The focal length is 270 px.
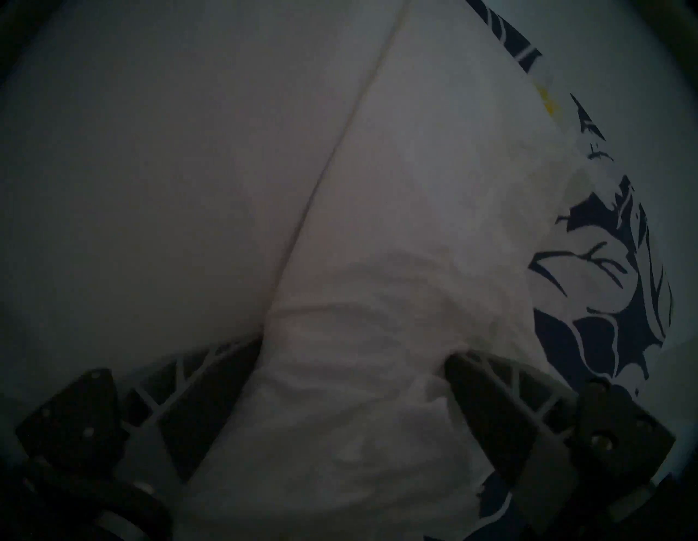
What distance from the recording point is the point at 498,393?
0.072 meters

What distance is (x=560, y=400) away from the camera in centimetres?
6.0

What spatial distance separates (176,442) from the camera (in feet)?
0.198

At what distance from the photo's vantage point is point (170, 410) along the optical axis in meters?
0.059

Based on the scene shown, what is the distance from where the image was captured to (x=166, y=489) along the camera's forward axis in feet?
0.180

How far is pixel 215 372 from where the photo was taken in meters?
0.079

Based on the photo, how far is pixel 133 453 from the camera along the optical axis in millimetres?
48

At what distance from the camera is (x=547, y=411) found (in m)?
0.060
